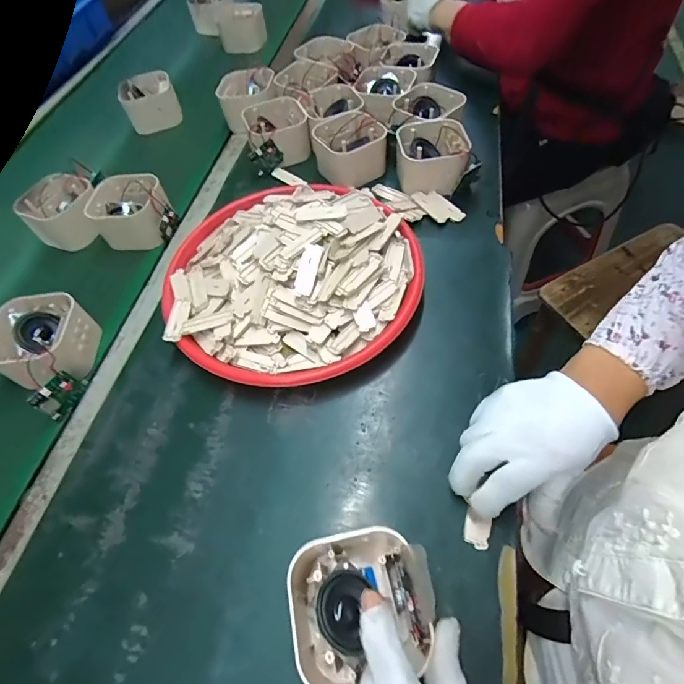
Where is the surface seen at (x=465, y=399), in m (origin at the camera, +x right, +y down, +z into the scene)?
(0.121, 0.056, 0.406)

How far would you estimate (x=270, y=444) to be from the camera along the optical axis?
1.318 feet

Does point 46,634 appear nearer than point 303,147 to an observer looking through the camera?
Yes

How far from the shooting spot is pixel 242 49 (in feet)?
2.871

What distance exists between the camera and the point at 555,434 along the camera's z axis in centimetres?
31.8

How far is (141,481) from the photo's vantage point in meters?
0.390

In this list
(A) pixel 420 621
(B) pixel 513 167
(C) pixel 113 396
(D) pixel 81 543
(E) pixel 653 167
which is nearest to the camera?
(A) pixel 420 621

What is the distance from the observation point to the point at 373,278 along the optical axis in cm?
45.0

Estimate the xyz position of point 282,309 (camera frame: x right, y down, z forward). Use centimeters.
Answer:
(-6.4, -3.5, 44.5)

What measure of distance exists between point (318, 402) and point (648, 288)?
12.22 inches

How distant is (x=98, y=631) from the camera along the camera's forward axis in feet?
1.077

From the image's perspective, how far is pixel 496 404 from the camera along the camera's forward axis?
0.344m

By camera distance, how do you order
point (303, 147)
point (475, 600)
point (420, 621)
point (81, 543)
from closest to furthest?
point (420, 621) → point (475, 600) → point (81, 543) → point (303, 147)

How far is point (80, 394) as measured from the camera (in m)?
0.451

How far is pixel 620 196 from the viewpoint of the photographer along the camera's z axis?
0.961 meters

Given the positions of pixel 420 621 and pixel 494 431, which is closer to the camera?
pixel 420 621

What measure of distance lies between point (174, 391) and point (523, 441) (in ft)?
1.105

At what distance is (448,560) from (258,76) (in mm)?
743

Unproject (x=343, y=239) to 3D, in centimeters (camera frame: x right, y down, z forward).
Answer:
(0.2, -11.5, 46.8)

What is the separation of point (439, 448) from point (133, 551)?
283 mm

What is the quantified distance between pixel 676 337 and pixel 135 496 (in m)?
0.483

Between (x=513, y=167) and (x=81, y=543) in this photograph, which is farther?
(x=513, y=167)

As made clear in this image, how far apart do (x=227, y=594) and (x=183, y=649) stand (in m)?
0.045
